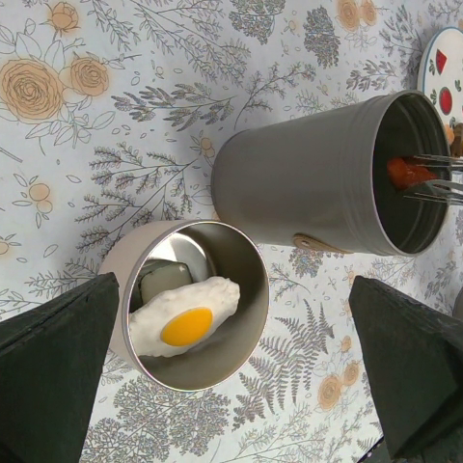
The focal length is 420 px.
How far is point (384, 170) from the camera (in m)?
0.320
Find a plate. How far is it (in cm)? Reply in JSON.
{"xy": [451, 84], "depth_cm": 60.6}
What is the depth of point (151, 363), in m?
0.295
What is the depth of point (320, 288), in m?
0.449
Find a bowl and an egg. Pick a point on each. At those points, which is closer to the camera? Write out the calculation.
Bowl: at (202, 243), depth ≈ 33.8 cm
Egg: at (178, 318), depth ≈ 28.2 cm
Comparison: 28.2 < 33.8
Answer: egg
